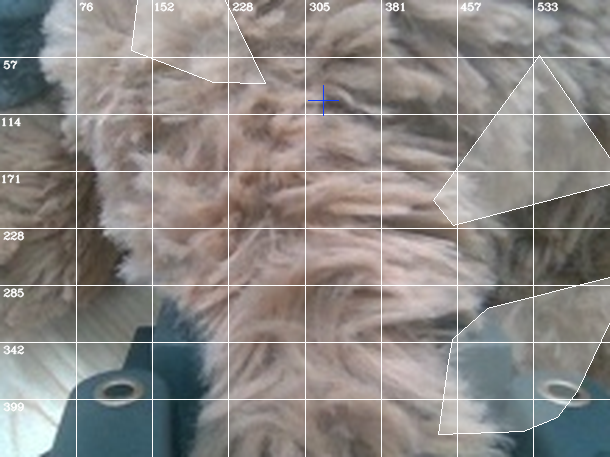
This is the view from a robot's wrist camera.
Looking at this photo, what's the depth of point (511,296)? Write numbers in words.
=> nine centimetres
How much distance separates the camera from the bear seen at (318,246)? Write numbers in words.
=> seven centimetres
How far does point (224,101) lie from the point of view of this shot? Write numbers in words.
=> eight centimetres
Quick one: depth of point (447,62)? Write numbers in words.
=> seven centimetres
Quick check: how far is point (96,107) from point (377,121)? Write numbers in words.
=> four centimetres
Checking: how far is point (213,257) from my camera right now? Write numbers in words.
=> seven centimetres
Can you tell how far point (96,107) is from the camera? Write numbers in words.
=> eight centimetres
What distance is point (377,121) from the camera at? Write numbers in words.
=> eight centimetres
